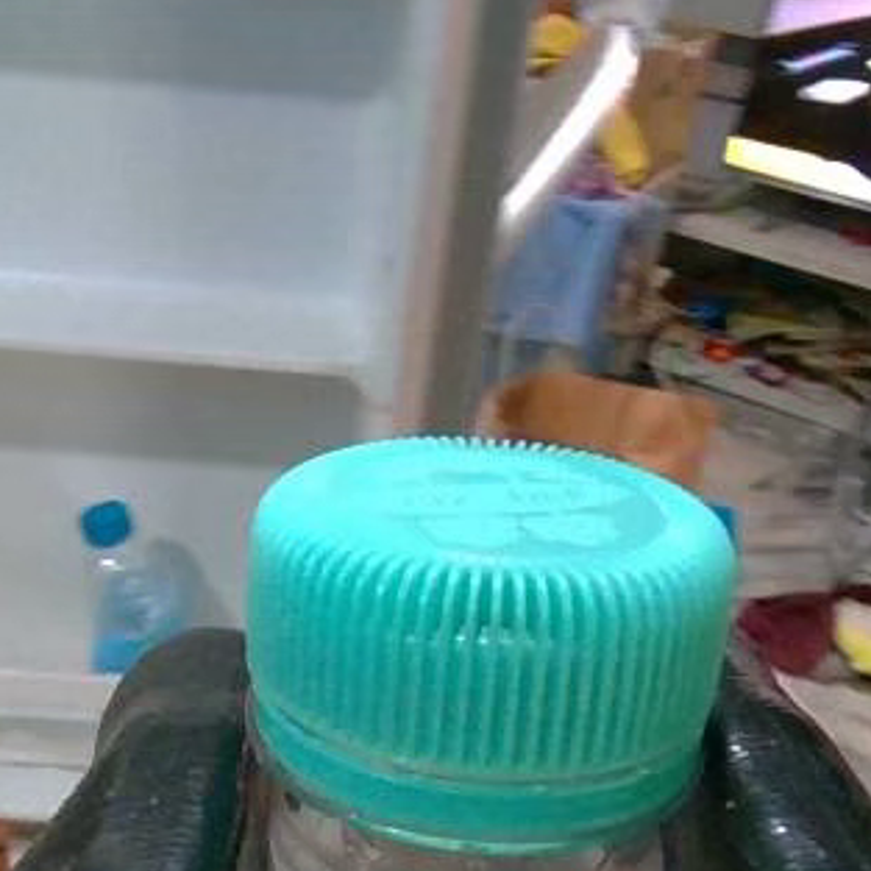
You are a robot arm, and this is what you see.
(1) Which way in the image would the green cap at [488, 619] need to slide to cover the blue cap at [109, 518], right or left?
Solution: left
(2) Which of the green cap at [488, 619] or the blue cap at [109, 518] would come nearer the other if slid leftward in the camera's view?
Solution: the green cap
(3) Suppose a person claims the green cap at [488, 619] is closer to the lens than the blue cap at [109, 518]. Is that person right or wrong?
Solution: right
